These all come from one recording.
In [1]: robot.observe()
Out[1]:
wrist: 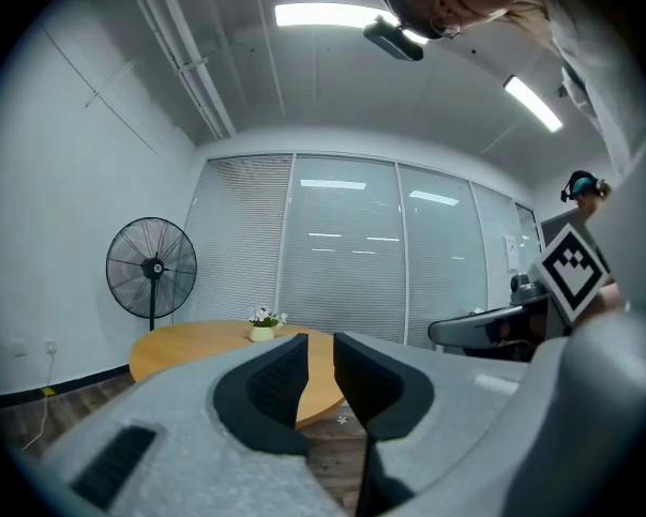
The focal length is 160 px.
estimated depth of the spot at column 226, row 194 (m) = 1.44
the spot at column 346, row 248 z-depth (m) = 1.39
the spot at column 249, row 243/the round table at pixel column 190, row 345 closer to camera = round table at pixel column 190, row 345
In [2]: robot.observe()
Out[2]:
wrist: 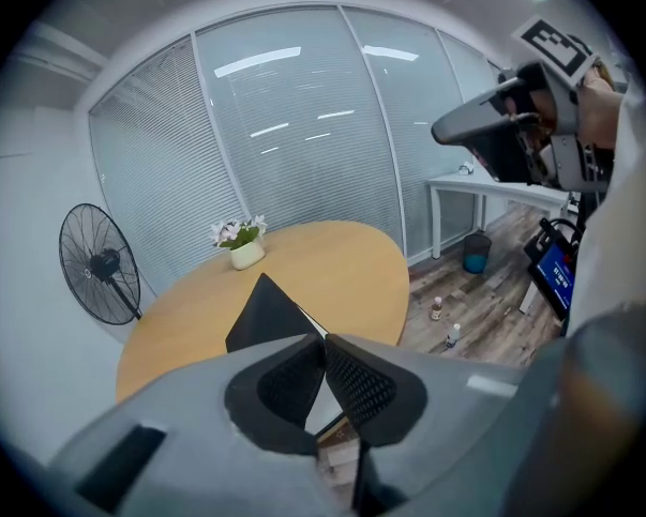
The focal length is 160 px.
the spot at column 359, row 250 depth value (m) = 0.44
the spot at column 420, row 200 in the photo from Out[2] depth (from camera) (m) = 1.24
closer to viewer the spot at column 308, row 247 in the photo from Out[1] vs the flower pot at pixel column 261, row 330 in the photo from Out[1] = flower pot at pixel column 261, row 330 in the photo from Out[1]
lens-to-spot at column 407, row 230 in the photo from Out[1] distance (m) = 1.44
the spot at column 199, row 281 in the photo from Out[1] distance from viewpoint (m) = 1.27
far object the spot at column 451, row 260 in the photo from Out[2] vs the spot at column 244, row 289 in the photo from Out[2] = spot at column 451, row 260 in the photo from Out[2]
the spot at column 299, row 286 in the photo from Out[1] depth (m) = 1.31
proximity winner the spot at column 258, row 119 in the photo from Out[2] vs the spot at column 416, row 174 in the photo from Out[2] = spot at column 258, row 119 in the photo from Out[2]
